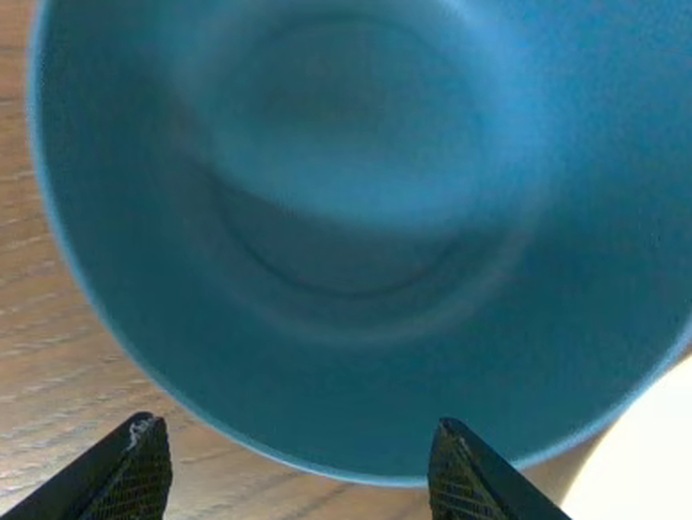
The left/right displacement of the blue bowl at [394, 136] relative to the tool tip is 3.3 centimeters right.
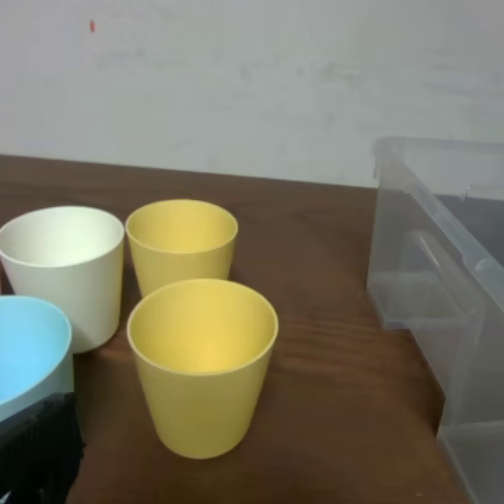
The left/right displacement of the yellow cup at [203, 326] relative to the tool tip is 5.1 centimeters left.
